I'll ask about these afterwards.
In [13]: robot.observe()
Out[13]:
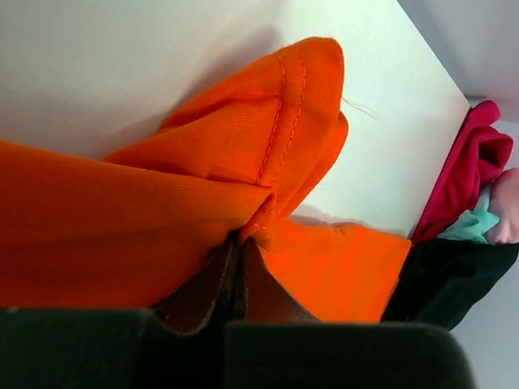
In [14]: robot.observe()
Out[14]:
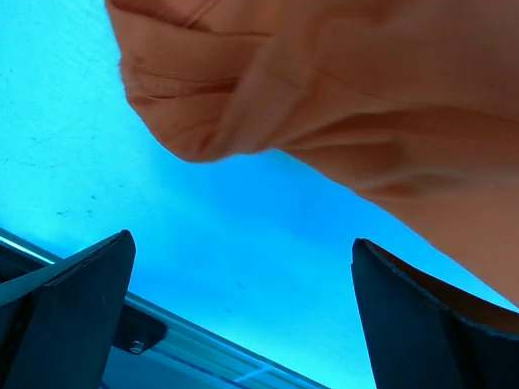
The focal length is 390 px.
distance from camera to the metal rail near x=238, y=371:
39.4 cm
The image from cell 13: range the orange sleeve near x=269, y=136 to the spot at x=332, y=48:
3.7 cm
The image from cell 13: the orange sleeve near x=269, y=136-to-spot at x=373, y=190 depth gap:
15.9 cm
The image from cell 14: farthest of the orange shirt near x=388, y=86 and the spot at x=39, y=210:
The spot at x=39, y=210
